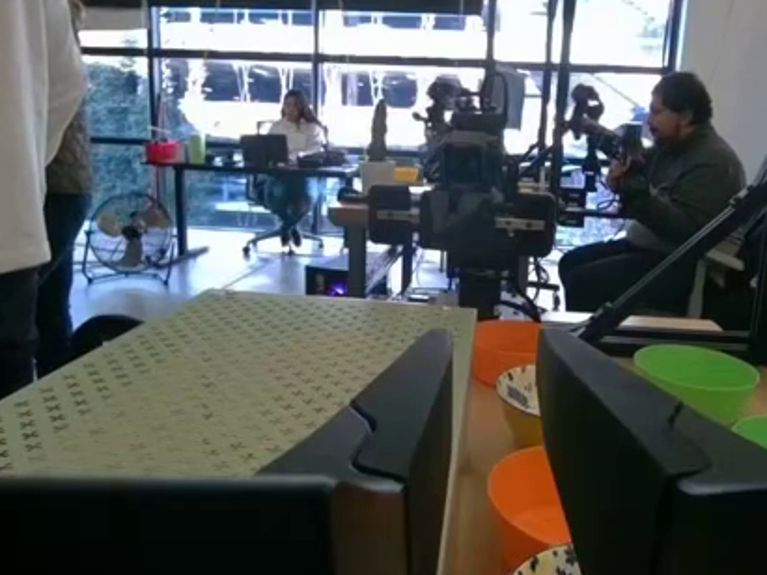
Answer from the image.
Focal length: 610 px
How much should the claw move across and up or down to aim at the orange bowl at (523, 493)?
4.6 cm right and 24.9 cm down

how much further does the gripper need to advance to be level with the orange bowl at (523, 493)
24.6 cm

